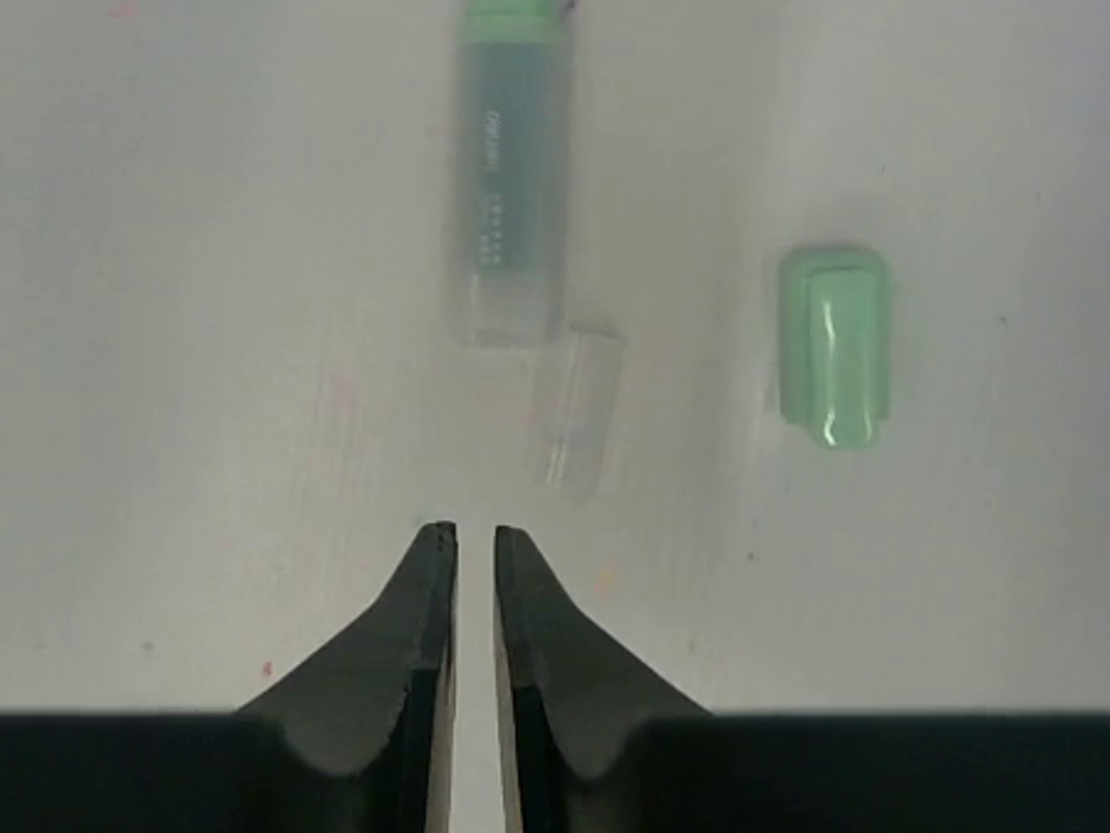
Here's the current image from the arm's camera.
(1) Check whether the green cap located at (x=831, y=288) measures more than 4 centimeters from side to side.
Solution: No
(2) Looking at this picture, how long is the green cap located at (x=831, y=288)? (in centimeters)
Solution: ~4.6 centimeters
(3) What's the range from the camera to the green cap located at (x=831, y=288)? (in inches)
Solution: ~8.7 inches
